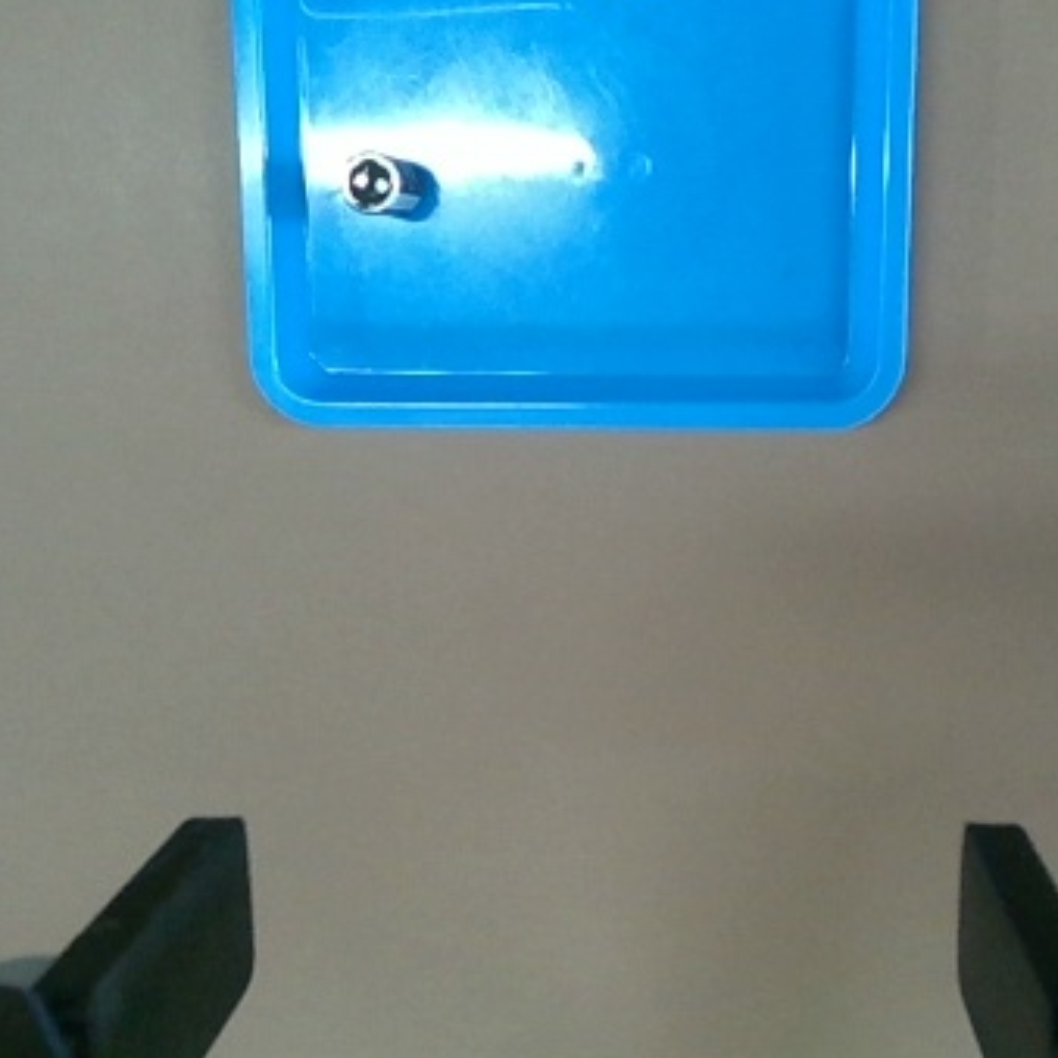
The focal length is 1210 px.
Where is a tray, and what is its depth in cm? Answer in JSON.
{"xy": [613, 298], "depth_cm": 63.7}
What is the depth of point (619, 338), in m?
0.641
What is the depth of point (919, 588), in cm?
66.2
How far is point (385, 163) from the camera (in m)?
0.574
